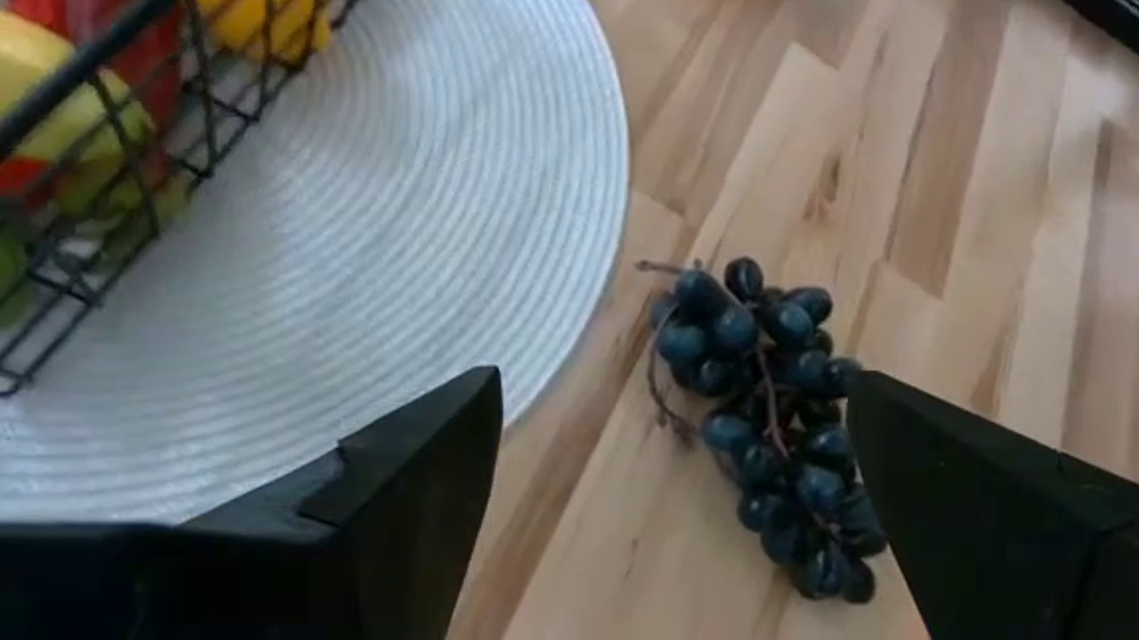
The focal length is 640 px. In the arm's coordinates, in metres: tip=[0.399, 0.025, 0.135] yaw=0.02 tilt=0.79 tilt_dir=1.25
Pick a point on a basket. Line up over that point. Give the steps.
Basket: at (74, 230)
Going straight down, the gripper lands at: (530, 483)
Gap right in the picture ≈ -0.156 m
Gap up in the picture ≈ 0.071 m
Picture right, in the arm's axes = (cos(yaw), sin(yaw)) = (cos(0.02), sin(0.02)) = (1.000, 0.020)
Picture up, in the arm's axes = (-sin(yaw), cos(yaw)) = (-0.020, 1.000)
Move = gap right · picture right + gap up · picture up = -0.156 · (1.000, 0.020) + 0.071 · (-0.020, 1.000) = (-0.157, 0.068) m
Goal = tip + move = (0.399, 0.025) + (-0.157, 0.068) = (0.242, 0.093) m
Distance to move = √((-0.157)² + 0.068²) = 0.171 m
Already lined up (within 0.02 m)? 0.171 ≥ 0.02, so no
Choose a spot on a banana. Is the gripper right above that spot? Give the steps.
Banana: at (28, 52)
Going straight down, the gripper lands at: (530, 483)
Gap right in the picture ≈ -0.155 m
Gap up in the picture ≈ 0.100 m
Picture right, in the arm's axes = (cos(yaw), sin(yaw)) = (cos(0.02), sin(0.02)) = (1.000, 0.020)
Picture up, in the arm's axes = (-sin(yaw), cos(yaw)) = (-0.020, 1.000)
Move = gap right · picture right + gap up · picture up = -0.155 · (1.000, 0.020) + 0.100 · (-0.020, 1.000) = (-0.157, 0.097) m
Goal = tip + move = (0.399, 0.025) + (-0.157, 0.097) = (0.242, 0.122) m
Distance to move = √((-0.157)² + 0.097²) = 0.185 m
Lined up (within 0.02 m)? 0.185 ≥ 0.02, so no
